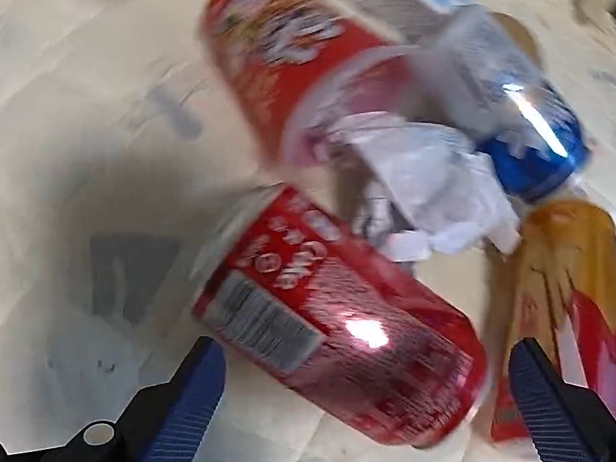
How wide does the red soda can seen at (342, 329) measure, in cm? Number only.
5.9
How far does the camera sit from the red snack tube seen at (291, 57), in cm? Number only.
18.3
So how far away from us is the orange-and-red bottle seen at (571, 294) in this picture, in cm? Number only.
20.1
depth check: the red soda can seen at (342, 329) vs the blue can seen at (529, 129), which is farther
blue can
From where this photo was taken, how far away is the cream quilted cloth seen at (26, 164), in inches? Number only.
6.6
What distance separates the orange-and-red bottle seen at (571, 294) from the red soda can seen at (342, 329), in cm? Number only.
12.5
